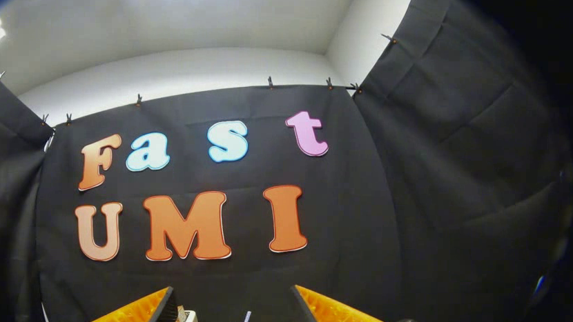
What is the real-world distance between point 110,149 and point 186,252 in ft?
2.559

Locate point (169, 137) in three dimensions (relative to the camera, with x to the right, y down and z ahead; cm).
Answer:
(-56.4, -15.2, 100.8)

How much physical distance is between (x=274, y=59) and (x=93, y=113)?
6.256 ft

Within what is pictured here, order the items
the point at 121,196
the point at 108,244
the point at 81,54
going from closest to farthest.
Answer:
1. the point at 108,244
2. the point at 121,196
3. the point at 81,54

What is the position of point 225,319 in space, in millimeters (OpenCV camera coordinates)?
(-193, 672, 620)

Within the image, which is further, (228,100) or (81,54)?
(81,54)

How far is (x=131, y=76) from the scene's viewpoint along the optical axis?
185.8 centimetres

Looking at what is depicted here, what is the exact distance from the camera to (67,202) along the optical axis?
728 mm

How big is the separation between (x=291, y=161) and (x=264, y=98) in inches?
19.34

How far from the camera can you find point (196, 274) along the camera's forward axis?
2.246 ft

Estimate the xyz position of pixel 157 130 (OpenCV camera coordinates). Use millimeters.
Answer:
(-654, -207, 1034)

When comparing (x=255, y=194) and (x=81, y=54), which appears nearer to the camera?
(x=255, y=194)

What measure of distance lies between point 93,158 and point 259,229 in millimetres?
995

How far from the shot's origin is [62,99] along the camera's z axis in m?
1.564

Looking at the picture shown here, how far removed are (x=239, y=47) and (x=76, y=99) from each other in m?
1.991

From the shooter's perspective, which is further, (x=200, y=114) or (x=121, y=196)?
(x=200, y=114)

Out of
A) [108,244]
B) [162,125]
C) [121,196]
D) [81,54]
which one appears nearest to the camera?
[108,244]

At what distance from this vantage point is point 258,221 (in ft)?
2.737

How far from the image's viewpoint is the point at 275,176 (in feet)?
3.131

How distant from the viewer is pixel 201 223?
784mm

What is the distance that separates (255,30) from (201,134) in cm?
197.2

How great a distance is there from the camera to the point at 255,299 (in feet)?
2.236

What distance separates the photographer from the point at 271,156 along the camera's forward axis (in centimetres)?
100.8
